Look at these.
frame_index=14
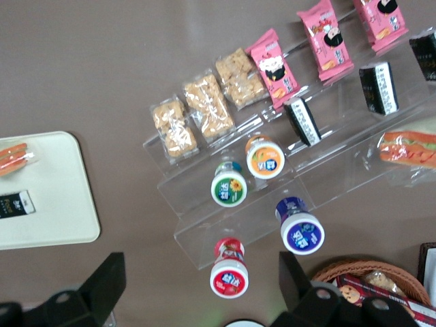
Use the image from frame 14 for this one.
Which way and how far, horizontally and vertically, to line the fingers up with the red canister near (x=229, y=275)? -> right by 2.0 centimetres, then down by 13.1 centimetres
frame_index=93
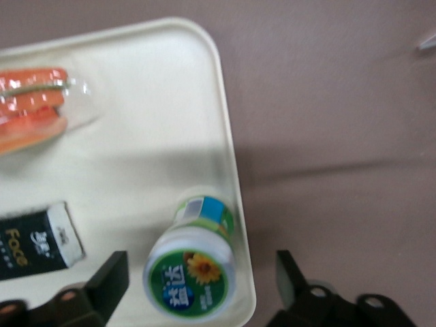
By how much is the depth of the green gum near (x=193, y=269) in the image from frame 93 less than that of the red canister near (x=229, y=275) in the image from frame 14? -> 22.4 centimetres
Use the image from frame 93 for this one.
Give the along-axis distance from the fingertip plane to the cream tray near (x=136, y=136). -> about 7.1 centimetres
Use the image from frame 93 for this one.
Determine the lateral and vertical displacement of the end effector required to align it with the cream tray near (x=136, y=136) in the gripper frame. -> left by 6.0 centimetres, then up by 6.7 centimetres
